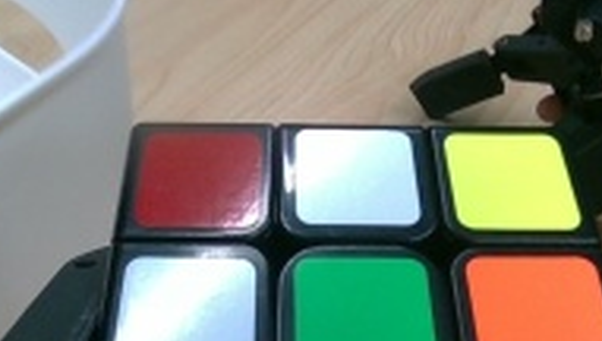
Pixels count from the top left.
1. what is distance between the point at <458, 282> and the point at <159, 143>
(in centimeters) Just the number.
4.4
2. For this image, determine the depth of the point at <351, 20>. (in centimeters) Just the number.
40.7
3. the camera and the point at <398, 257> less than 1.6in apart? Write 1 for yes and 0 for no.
0
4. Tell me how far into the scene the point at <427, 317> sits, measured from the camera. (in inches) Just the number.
3.1
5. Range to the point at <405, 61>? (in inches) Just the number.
15.2
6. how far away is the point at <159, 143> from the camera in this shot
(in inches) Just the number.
3.7
